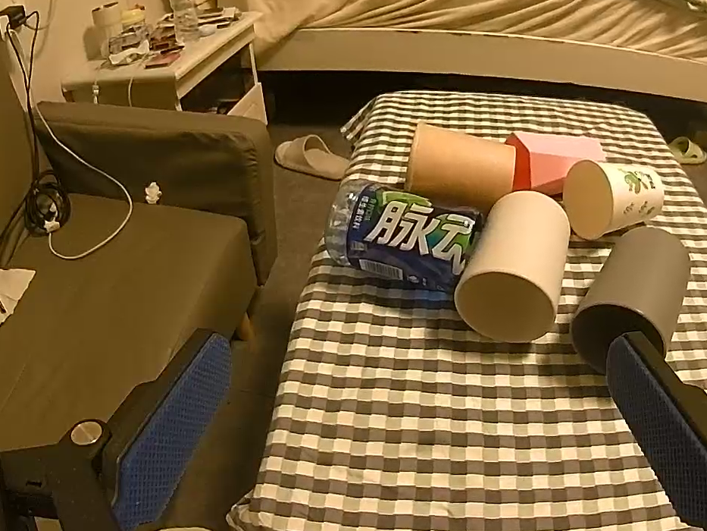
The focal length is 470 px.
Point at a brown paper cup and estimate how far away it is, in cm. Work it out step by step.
Position in the image: (454, 168)
Opposite edges: (409, 157), (511, 182)
Span in pixels = sqrt((511 - 409)^2 + (182 - 157)^2) = 105 px
Physical span: about 8.7 cm
Distance from the camera = focal length * physical span / span in pixels = 470 * 8.7 / 105 = 38.9 cm
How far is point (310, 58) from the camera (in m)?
1.397
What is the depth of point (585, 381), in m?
0.296
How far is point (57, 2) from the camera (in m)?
0.820
